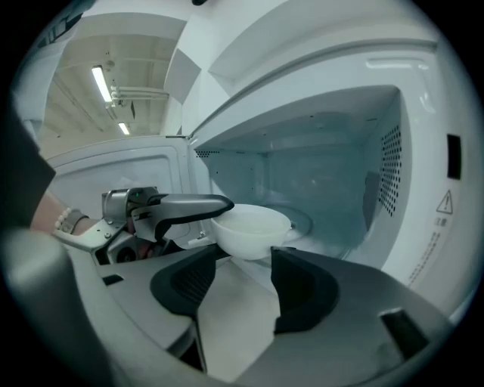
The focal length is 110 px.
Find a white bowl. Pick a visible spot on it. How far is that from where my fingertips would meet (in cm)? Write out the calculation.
Where the fingertips would meet: pixel (235, 243), depth ≈ 10.7 cm
White bowl: pixel (237, 236), depth ≈ 9.9 cm
Forward = object depth − fingertip depth = 9.9 − 10.7 = -0.8 cm
Right of the fingertips ≈ 0.2 cm
Down from the fingertips ≈ -1.1 cm
Total distance = √(forward² + right² + down²) = √((-0.8)² + 0.2² + (-1.1)²) = 1.4 cm
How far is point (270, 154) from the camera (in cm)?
37.1
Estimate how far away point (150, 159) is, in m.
0.177
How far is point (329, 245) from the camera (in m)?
0.157
